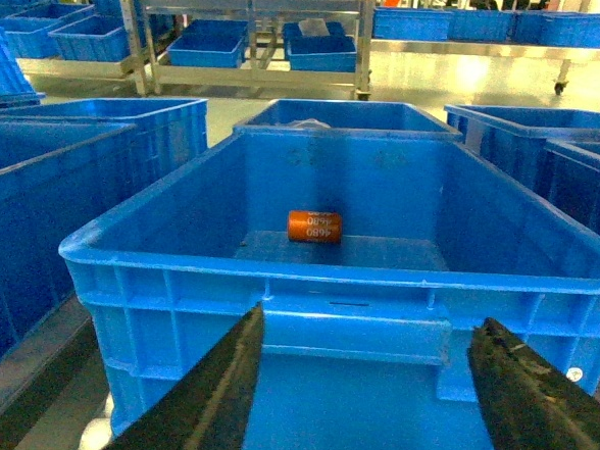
Prompt: Tell me if pixel (536, 135) is beyond 99 cm from the camera. Return JSON.
Response: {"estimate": false}

Prompt: depth from camera for the orange cap at (315, 226)
(Unit: centimeters) Return JSON.
Response: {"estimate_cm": 60.2}

Prompt: What is the true 3D distance from the orange cap at (315, 226) to pixel (536, 135) in centimeters? Return JSON.
Response: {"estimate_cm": 36.6}

